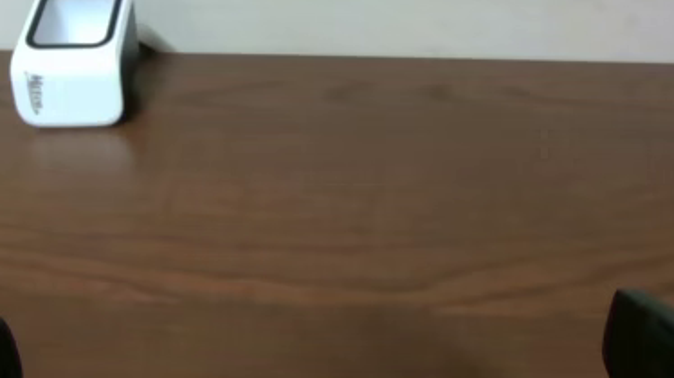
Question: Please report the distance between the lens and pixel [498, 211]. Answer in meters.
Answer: Looks like 0.398 m.

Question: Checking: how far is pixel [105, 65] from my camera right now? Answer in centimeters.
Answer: I'd say 43.4 cm.

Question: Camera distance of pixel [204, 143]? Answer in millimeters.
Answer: That's 453 mm.

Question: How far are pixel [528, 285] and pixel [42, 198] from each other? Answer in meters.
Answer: ~0.315 m

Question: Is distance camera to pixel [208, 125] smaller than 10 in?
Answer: No.

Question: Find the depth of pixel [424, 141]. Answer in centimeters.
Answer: About 46.9 cm.

